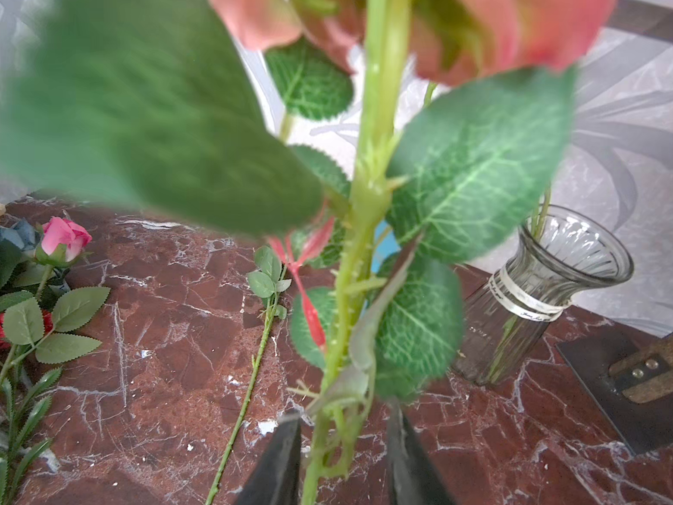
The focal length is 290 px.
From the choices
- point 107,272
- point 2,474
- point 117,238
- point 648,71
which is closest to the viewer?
point 2,474

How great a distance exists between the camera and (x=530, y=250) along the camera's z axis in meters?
0.260

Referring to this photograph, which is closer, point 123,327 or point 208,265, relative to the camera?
point 123,327

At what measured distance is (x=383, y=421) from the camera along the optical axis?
0.344 metres

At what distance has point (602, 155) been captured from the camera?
1.304 ft

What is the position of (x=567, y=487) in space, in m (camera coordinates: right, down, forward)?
(0.265, 0.250, 0.323)

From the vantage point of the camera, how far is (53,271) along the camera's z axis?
0.364m

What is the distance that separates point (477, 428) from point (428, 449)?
0.238 feet

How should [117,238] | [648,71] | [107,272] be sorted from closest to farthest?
[648,71]
[107,272]
[117,238]

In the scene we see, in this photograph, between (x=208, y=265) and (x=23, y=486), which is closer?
(x=23, y=486)

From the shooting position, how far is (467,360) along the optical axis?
14.75 inches

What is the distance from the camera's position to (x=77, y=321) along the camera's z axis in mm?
363

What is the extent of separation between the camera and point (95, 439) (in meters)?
0.299

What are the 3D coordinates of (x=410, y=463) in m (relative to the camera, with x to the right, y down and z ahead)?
(0.018, 0.047, 0.069)

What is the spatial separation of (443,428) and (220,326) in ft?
1.019

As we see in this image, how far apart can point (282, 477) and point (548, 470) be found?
0.418 meters

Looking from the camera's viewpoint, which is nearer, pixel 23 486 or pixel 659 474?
pixel 23 486

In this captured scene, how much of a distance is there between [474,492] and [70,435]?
1.396 feet

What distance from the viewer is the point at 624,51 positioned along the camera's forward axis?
0.332m

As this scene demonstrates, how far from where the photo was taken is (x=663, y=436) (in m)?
0.374

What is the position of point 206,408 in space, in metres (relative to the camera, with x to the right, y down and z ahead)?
(-0.146, 0.165, 0.330)

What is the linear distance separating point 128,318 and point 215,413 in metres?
0.175

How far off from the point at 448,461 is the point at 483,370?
111mm
